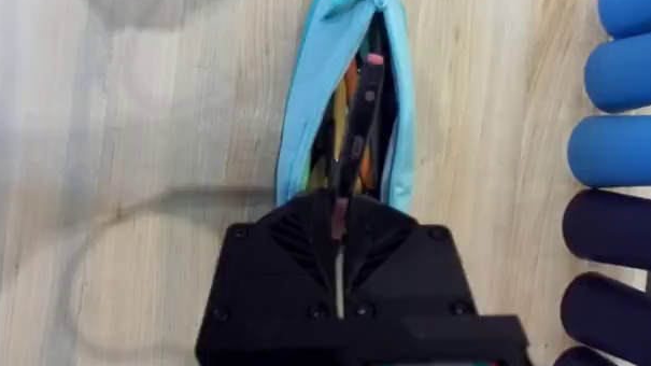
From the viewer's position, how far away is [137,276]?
12.15 inches

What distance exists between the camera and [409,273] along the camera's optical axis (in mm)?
141

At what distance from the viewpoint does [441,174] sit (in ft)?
1.187

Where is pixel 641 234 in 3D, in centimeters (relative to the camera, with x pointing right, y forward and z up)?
(26.8, 32.7, -4.3)

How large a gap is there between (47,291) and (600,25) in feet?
1.814

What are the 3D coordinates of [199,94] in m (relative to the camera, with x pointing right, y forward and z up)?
(-0.099, 0.312, 0.070)

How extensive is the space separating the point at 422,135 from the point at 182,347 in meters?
0.269

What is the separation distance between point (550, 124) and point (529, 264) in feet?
0.463

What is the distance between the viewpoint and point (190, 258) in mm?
317

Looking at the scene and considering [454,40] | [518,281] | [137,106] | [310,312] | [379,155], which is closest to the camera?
[310,312]

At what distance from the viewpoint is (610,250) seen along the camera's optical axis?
1.160 feet

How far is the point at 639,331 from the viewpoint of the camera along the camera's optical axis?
1.075 ft

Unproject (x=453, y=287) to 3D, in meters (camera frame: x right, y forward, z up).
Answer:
(0.044, 0.136, -0.036)

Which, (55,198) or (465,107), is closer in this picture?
(55,198)

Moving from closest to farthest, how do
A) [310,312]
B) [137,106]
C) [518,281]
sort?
1. [310,312]
2. [137,106]
3. [518,281]

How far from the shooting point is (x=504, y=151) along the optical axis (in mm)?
375

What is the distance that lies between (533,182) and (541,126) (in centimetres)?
5.6

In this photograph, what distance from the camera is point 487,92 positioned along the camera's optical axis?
1.209 feet

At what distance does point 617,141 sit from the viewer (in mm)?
348

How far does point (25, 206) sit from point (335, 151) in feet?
0.747

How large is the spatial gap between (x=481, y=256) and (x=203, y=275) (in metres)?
0.253

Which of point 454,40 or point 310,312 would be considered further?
point 454,40

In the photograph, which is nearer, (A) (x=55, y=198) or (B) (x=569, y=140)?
(A) (x=55, y=198)
